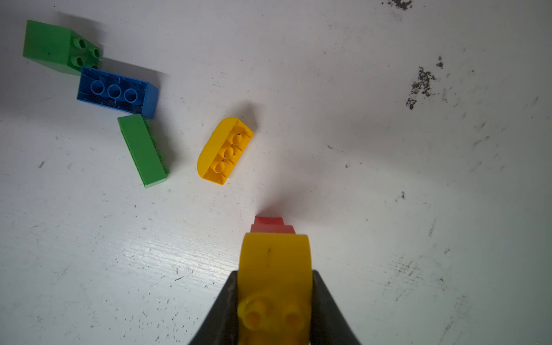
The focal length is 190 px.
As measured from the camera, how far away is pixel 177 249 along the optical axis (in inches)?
8.72

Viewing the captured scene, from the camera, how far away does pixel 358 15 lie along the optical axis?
8.76 inches

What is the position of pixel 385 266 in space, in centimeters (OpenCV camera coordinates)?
(13.5, 11.0, 23.7)

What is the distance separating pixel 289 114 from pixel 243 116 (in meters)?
0.05

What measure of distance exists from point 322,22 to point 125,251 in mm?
330

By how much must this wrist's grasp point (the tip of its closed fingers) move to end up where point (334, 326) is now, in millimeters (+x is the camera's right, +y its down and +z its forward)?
(19, -3, -32)

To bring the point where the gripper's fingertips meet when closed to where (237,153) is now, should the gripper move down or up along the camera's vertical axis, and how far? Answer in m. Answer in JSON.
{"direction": "up", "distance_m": 0.068}

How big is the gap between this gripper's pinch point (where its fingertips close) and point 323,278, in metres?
0.17

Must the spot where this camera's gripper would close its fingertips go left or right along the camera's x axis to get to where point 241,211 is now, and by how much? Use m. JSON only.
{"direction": "left", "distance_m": 0.039}

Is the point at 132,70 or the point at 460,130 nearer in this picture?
the point at 132,70

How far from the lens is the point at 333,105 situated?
22.5 cm

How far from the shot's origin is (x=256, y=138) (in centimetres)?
22.1

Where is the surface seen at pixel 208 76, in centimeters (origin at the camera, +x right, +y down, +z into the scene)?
(-7.3, -9.8, 21.5)

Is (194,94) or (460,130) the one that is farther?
(460,130)

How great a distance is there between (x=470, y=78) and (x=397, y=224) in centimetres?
18.7

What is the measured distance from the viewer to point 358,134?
228 mm

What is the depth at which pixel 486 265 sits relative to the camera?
0.800 ft

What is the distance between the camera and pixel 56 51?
0.18 m

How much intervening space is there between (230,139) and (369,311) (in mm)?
254

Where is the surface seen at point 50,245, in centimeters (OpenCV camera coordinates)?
(-24.8, 7.8, 21.4)

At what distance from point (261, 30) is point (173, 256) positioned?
0.26 m

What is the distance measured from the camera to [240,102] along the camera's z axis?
218mm

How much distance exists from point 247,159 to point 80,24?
220 mm

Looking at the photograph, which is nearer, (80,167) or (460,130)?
(80,167)

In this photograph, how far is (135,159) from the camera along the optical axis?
0.18 m
